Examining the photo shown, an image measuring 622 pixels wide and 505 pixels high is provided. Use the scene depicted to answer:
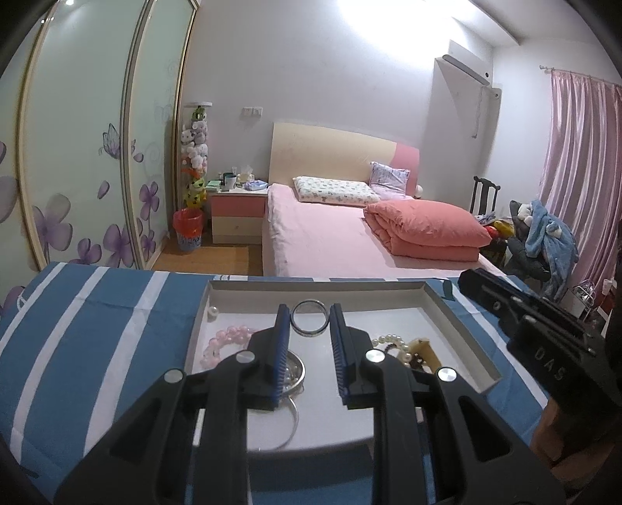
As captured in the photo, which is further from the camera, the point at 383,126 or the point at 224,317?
the point at 383,126

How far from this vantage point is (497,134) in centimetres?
204.9

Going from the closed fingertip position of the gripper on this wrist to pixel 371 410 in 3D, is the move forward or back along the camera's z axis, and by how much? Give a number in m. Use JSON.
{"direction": "forward", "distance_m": 0.061}

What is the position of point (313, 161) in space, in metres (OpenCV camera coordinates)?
(0.027, -0.823, 2.023)

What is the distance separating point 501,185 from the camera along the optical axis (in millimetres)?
2123

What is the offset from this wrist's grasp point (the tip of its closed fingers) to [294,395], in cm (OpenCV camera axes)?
(-1.6, 10.1, 7.0)

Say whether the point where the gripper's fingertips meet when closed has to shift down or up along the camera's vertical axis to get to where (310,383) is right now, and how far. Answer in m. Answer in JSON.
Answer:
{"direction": "down", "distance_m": 0.096}

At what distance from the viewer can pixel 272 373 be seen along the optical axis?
2.89 inches

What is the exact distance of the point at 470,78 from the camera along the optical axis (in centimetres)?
181.8

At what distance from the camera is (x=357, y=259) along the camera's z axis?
3.692 ft

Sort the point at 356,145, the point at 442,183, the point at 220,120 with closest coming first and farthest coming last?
the point at 220,120 < the point at 356,145 < the point at 442,183

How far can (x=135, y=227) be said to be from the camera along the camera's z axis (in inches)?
47.84

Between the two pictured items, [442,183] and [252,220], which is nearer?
[252,220]

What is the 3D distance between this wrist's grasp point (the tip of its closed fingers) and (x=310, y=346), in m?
0.149

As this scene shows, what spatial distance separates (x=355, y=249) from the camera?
1.203m

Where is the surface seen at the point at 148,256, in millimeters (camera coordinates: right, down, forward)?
(-1180, 21, 1452)

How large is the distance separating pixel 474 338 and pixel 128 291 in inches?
19.31

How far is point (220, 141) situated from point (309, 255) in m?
1.478

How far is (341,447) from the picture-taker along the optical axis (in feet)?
0.462

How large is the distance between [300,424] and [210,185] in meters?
1.981

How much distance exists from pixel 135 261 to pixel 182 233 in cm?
48.5

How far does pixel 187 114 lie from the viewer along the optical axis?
156.4 cm

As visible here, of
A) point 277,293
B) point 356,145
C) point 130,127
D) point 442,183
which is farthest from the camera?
point 442,183

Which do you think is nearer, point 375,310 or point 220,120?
point 375,310

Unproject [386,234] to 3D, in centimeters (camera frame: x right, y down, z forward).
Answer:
(43.7, -11.1, 132.6)

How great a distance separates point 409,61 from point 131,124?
8.252ft

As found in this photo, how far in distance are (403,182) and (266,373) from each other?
2.376 meters
